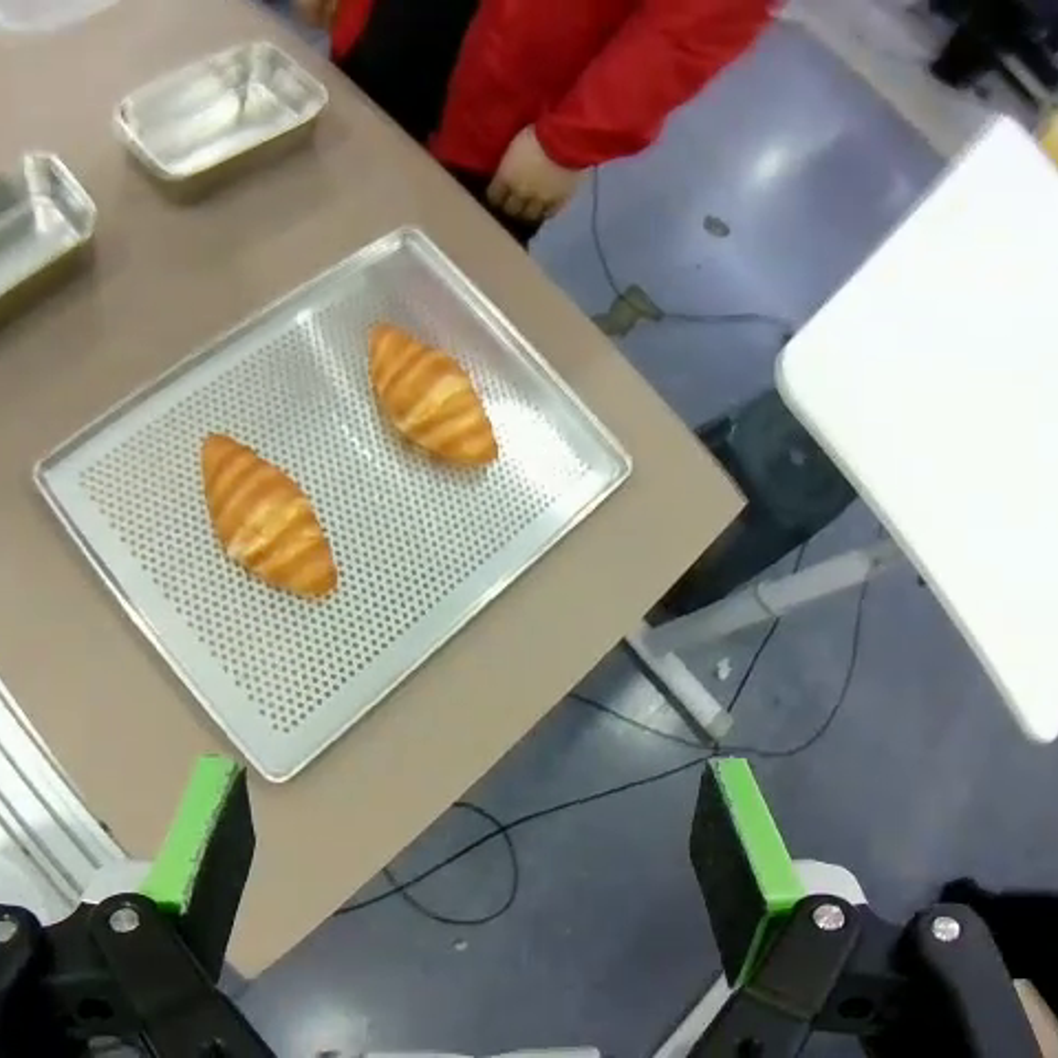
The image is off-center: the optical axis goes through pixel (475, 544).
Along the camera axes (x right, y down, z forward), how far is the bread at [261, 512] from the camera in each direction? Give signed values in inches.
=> [-6.0, -0.9, 21.8]
